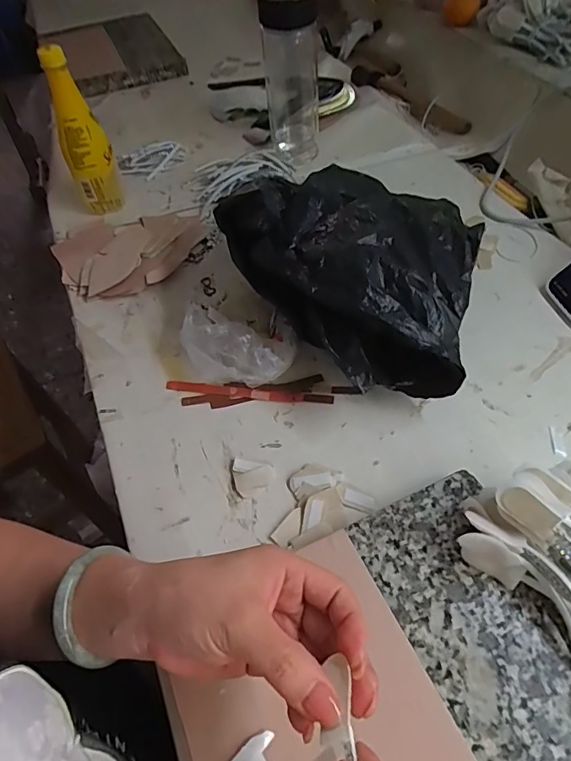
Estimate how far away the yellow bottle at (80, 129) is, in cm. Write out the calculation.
Edge pixels: (41, 45), (111, 213)
Real span ≈ 24.4 cm
Span in the image = √((111 - 41)² + (213 - 45)²) = 182 px
Focal length ≈ 480 px
Depth = focal length × real span / span in the image = 480 × 24.4 / 182 = 64.4 cm
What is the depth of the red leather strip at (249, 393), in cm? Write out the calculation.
Edge pixels: (165, 387), (333, 401)
Real span ≈ 17.4 cm
Span in the image = √((333 - 165)² + (401 - 387)²) = 169 px
Depth = focal length × real span / span in the image = 480 × 17.4 / 169 = 49.4 cm
